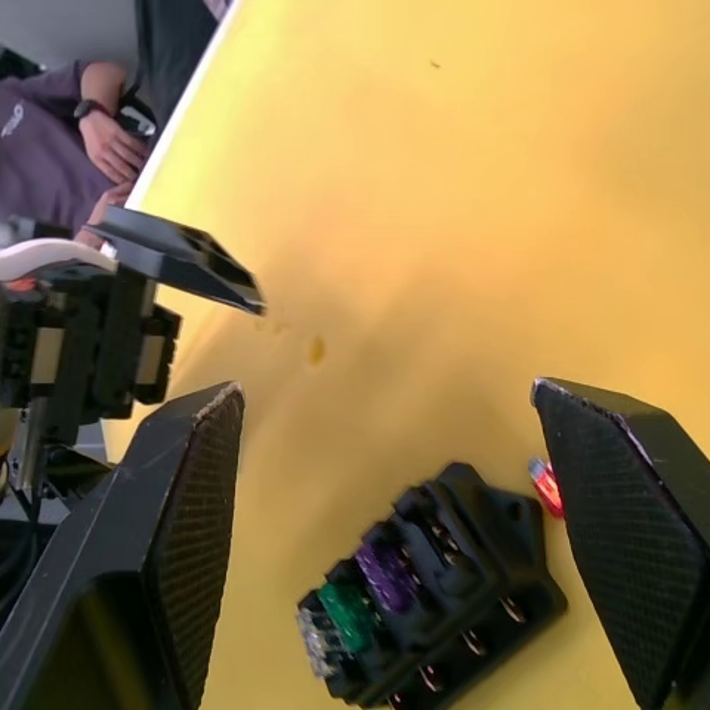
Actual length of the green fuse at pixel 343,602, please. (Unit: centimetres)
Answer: 2.0 cm.
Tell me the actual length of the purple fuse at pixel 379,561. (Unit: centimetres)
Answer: 2.1 cm.
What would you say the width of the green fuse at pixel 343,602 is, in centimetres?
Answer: 1.1 cm.
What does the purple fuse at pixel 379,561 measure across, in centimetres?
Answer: 1.1 cm.
